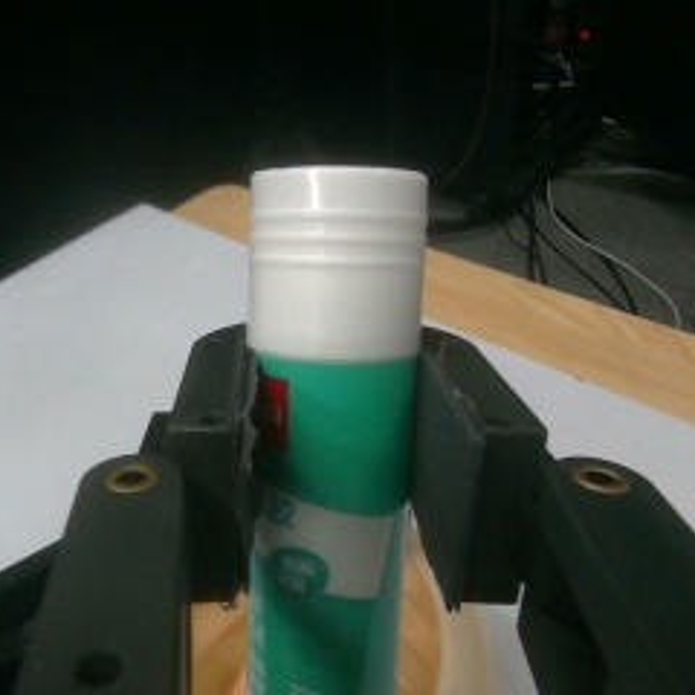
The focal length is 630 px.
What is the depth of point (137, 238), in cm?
53.1
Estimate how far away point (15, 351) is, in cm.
43.2
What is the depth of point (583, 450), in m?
0.308
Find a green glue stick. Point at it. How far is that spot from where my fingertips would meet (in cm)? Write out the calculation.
Where the fingertips would meet: at (315, 384), depth ~ 11.2 cm
Green glue stick: at (337, 238), depth ~ 7.1 cm
Forward = object depth - fingertip depth = 7.1 - 11.2 = -4.1 cm
Right of the fingertips ~ -0.1 cm
Down from the fingertips ~ -1.9 cm
Straight-line distance = sqrt(forward**2 + right**2 + down**2) = sqrt((-4.1)**2 + (-0.1)**2 + (-1.9)**2) = 4.5 cm
